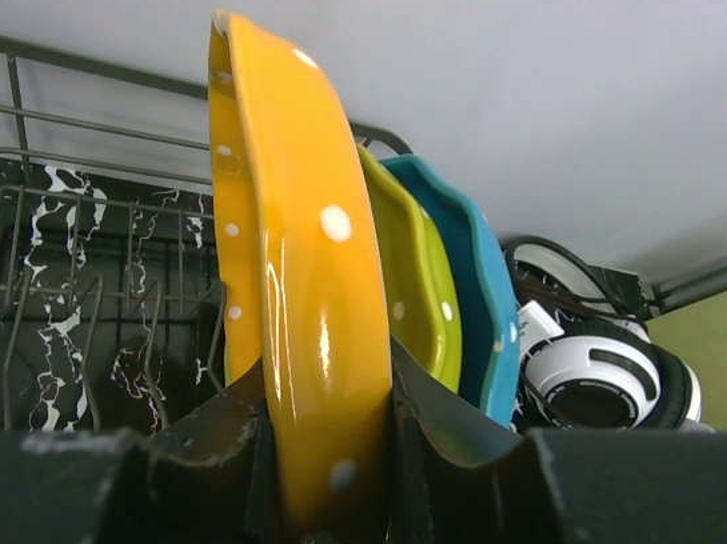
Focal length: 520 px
Seen from the camera, the spot at pixel (106, 371) lies at a depth of 29.5 centimetres.
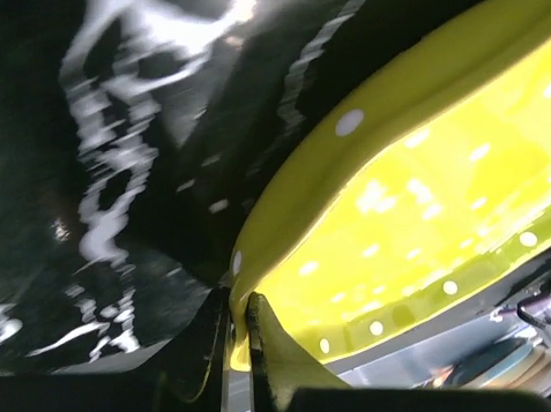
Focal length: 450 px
Seen from the camera, the spot at pixel (535, 150) lies at a depth of 16.4 centimetres.
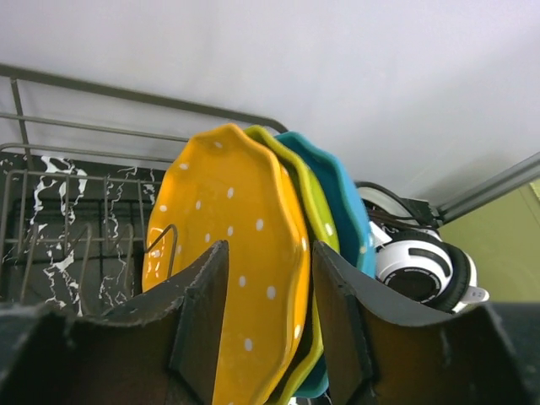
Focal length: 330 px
Seen from the camera, the spot at pixel (487, 254) lies at a depth of 47.3 centimetres.
